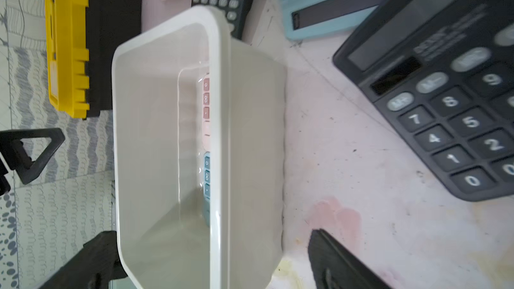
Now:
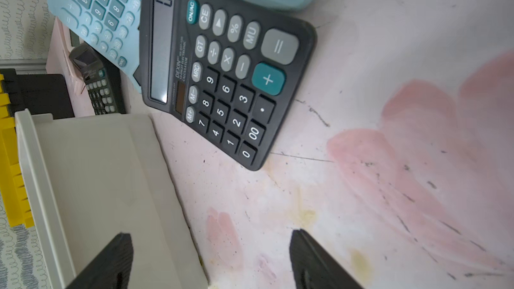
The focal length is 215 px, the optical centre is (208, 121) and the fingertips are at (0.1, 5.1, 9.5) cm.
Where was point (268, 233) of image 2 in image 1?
[419, 257]
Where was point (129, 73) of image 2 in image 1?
[288, 8]
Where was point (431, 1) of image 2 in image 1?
out of view
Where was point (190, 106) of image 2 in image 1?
[409, 93]
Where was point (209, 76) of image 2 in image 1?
[495, 74]
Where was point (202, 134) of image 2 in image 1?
[401, 130]
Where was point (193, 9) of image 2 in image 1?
out of view
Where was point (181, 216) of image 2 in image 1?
[279, 186]
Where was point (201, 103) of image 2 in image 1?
[437, 98]
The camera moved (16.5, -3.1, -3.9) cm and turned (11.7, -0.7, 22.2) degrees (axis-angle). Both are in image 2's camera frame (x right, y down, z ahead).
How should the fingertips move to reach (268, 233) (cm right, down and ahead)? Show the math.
Match in image 1: (419, 257)
Lens distortion: small
Without the rotation = (419, 257) rotated by (-11.7, 0.7, -22.2) degrees = (500, 219)
Parallax in x = 500 - 268 = 232 px
Pixels from centre = 500 - 208 = 292 px
Depth = (focal length * move right - pixels from centre * move ahead) / parallax = (215 * 16.5 - 292 * (-3.9)) / 232 = (3547.5 - (-1138.8)) / 232 = 4686.3 / 232 = 20.2 cm
Right of the camera: about 5.6 cm
Down from the camera: about 9.8 cm
From the fingertips = (right, down, depth) - fingertips = (5.6, 9.8, 20.2) - (0.1, 5.1, 9.5) = (5.5, 4.7, 10.7) cm
Between the fingers? no
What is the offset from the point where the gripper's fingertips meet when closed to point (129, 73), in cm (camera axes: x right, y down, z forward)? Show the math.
Match in image 1: (288, 8)
Lens distortion: small
Without the rotation = (288, 8) rotated by (-11.7, 0.7, -22.2) degrees = (247, 38)
Parallax in x = 247 - 129 = 118 px
Pixels from centre = 247 - 208 = 39 px
Depth = (focal length * move right - pixels from centre * move ahead) / parallax = (215 * 16.5 - 39 * (-3.9)) / 118 = (3547.5 - (-152.1)) / 118 = 3699.6 / 118 = 31.4 cm
Right of the camera: about -11.5 cm
Down from the camera: about -6.5 cm
From the fingertips = (right, down, depth) - fingertips = (-11.5, -6.5, 31.4) - (0.1, 5.1, 9.5) = (-11.6, -11.6, 21.9) cm
Between the fingers? no
